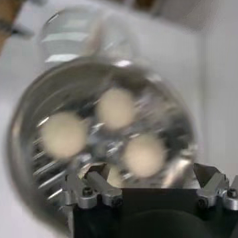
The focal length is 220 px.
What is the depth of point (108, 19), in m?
0.733
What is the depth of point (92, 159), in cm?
39.2
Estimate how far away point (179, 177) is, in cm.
37.4
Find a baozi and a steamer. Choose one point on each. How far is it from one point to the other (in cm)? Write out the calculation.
Baozi: at (114, 107), depth ≈ 39.3 cm
Steamer: at (20, 135), depth ≈ 34.7 cm
Gap across the image ≈ 15.2 cm
Depth gap = 39.3 − 34.7 = 4.6 cm
Distance = √(gap across the image² + depth gap²) = √(15.2² + 4.6²) = 15.9 cm
